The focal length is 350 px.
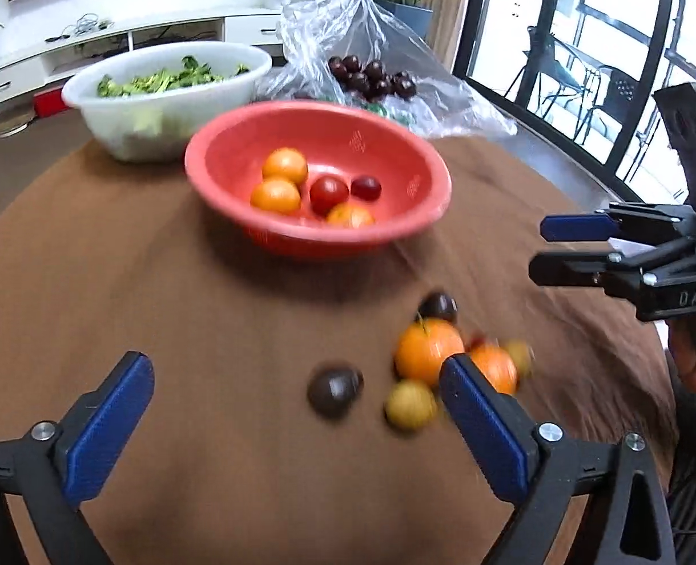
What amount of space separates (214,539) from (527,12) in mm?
2914

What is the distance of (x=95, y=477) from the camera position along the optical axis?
0.057 meters

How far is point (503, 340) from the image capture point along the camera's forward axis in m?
0.231

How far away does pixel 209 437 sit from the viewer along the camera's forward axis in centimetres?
15.6

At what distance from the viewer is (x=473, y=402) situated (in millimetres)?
93

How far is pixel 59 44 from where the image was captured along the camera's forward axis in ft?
3.172

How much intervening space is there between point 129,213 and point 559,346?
1.181 feet

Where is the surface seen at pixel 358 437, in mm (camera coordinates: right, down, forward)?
(7, 81, 172)

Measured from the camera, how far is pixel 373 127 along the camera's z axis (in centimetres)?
30.3

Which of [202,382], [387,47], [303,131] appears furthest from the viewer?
[387,47]

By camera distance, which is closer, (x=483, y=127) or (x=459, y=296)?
(x=459, y=296)

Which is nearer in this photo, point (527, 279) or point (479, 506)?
point (479, 506)

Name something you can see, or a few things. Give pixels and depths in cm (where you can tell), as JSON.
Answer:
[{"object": "yellow fruit", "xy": [410, 405], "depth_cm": 16.9}, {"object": "red bowl", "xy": [216, 165]}]

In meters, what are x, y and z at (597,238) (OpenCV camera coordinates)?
(0.177, -0.026, 0.200)

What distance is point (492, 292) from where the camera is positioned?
0.260 meters

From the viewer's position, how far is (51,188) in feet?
0.817

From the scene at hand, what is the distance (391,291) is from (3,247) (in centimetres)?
32.7

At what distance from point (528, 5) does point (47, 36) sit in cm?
309.7
